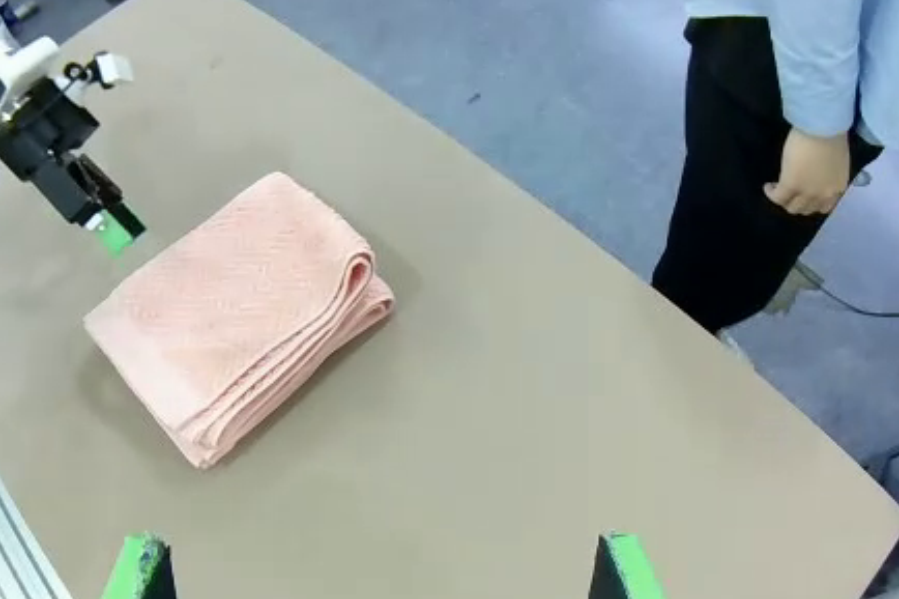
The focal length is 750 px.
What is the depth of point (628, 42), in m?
2.030
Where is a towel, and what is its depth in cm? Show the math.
Position in the image: (239, 314)
Opposite edges: (139, 396), (350, 227)
Span in pixels = sqrt((350 - 139)^2 + (396 - 227)^2) = 270 px
Actual span: about 24.1 cm
Depth = focal length * actual span / span in pixels = 750 * 24.1 / 270 = 66.9 cm
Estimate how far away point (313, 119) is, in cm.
83.9
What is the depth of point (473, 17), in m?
2.160
